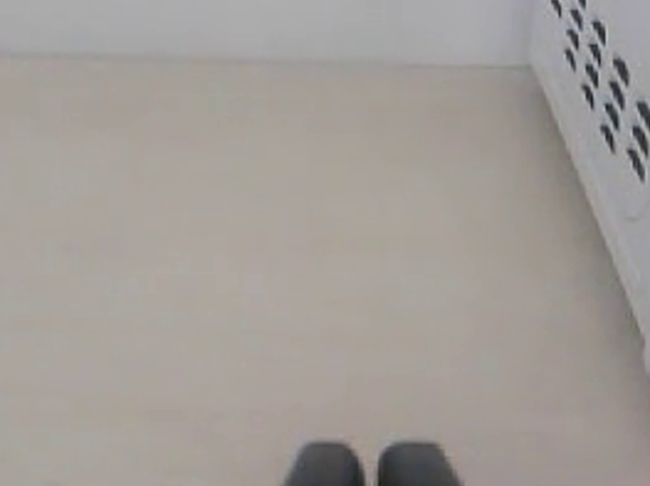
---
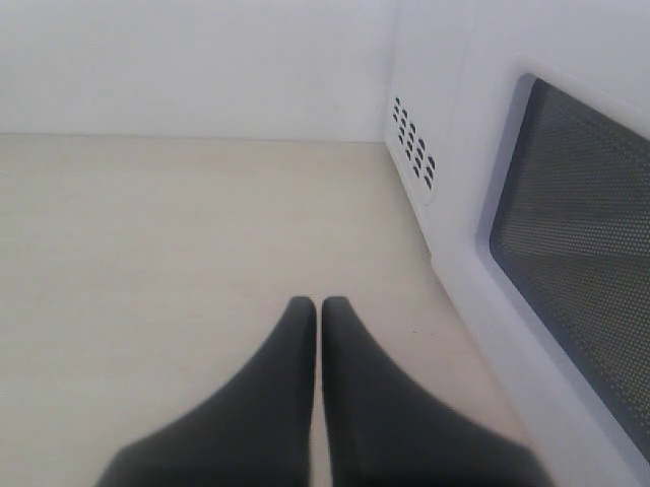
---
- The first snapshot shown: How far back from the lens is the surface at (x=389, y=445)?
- Around 0.412 m.
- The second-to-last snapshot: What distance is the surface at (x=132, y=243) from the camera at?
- Depth: 0.522 m.
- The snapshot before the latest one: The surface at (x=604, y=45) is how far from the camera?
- Its depth is about 0.500 m.
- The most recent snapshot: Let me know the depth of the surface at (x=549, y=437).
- 0.276 m or so.
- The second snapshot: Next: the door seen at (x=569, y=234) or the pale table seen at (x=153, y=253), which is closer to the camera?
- The door is nearer.
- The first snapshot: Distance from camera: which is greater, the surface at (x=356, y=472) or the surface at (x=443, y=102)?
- My answer is the surface at (x=443, y=102).
